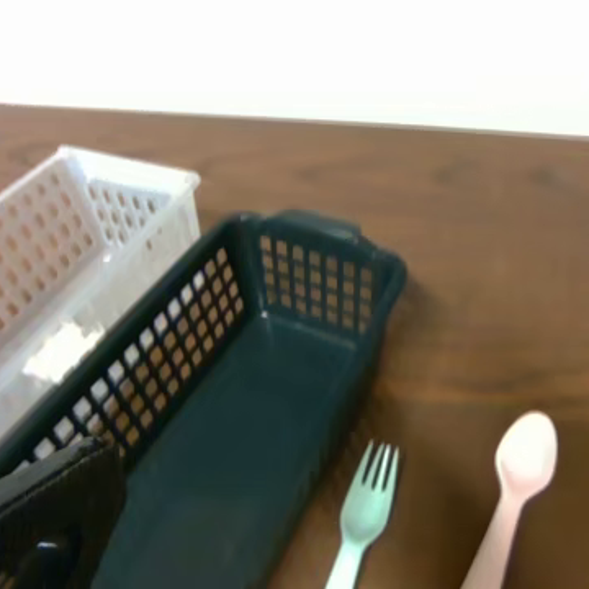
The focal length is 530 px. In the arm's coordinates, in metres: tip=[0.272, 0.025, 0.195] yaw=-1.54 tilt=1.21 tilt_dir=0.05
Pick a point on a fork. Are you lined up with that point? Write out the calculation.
Fork: pixel (368, 498)
Spot straight below the gripper: below the image
Error right in the image ≈ -0.009 m
Error up in the image ≈ 0.087 m
Image right, in the arm's axes = (cos(yaw), sin(yaw)) = (cos(-1.54), sin(-1.54)) = (0.031, -1.000)
Image up, in the arm's axes = (-sin(yaw), cos(yaw)) = (1.000, 0.031)
Move = error right · image right + error up · image up = -0.009 · (0.031, -1.000) + 0.087 · (1.000, 0.031) = (0.087, 0.012) m
New position = tip + move = (0.272, 0.025) + (0.087, 0.012) = (0.359, 0.037) m
Length of the move = √(0.087² + 0.012²) = 0.088 m
Lined up (within 0.02 m)? 0.088 ≥ 0.02, so no
